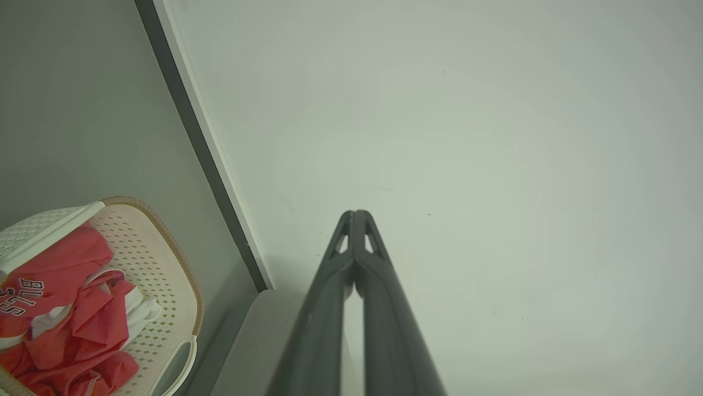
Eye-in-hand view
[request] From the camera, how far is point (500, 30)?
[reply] That's 0.485 metres.
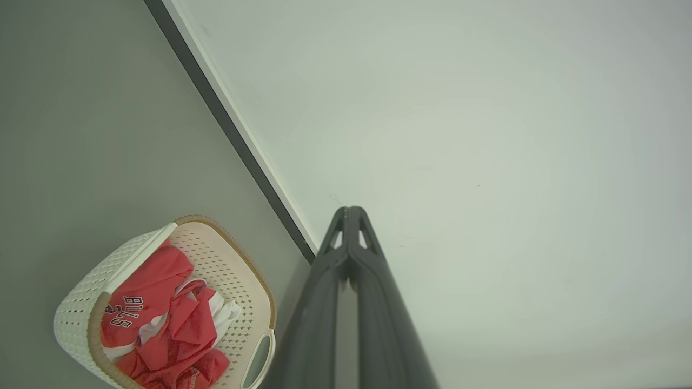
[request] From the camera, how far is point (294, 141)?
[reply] That's 0.647 metres.
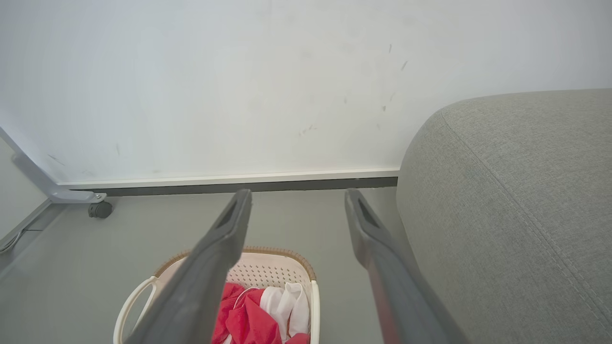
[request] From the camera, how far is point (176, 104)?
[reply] That's 0.568 metres.
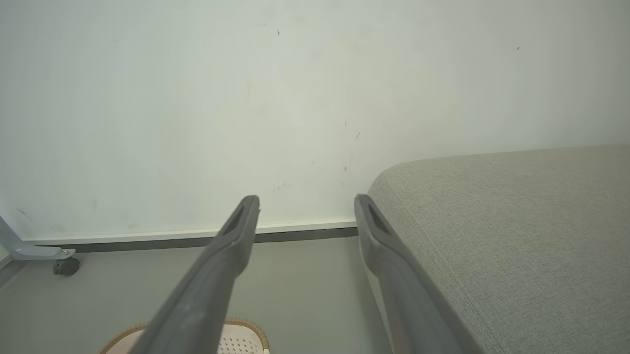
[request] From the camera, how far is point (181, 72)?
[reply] That's 0.533 metres.
